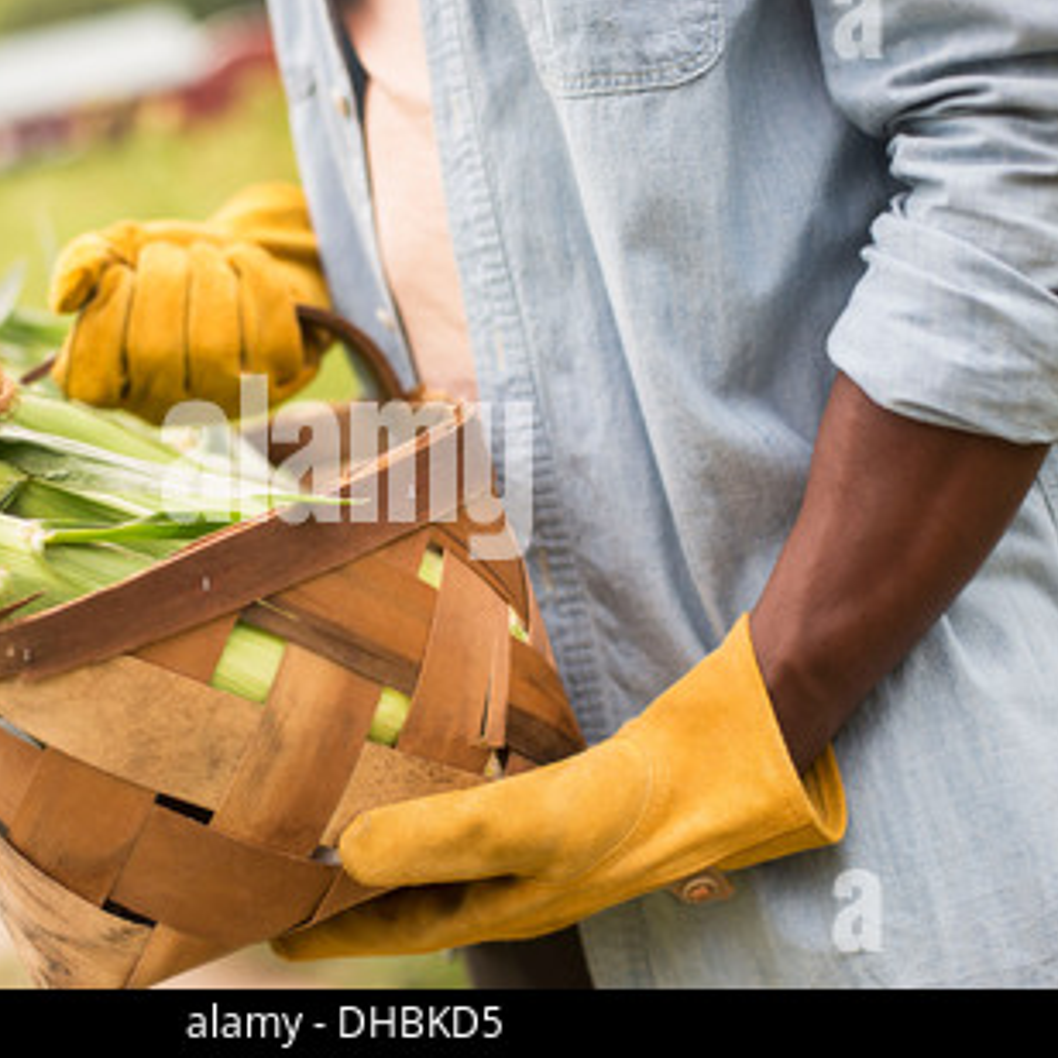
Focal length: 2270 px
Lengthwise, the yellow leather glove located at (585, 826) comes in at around 25.5 centimetres.
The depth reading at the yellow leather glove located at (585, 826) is 97.3 centimetres.
